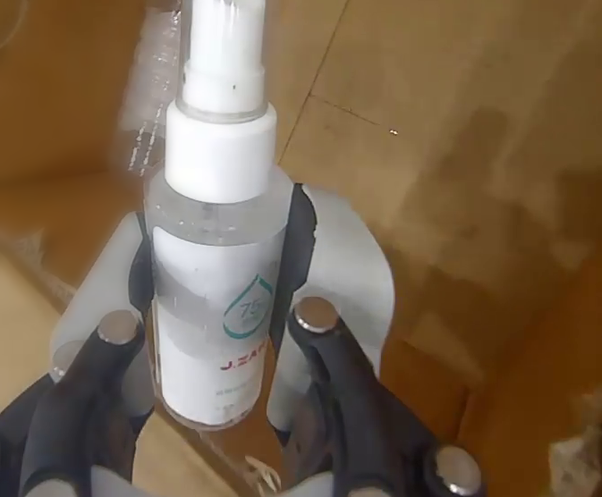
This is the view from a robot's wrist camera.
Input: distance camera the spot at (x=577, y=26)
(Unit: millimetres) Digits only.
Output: 204
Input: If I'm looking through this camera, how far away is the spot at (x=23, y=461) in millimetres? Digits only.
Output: 60
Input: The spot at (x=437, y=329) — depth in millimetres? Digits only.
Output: 272
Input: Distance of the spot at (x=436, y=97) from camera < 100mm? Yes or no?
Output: no
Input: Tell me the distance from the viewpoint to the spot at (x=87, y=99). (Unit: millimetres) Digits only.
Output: 258
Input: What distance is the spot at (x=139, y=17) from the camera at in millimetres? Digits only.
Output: 259
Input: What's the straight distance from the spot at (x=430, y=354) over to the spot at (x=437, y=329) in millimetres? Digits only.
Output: 17
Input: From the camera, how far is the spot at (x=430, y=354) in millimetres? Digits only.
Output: 278
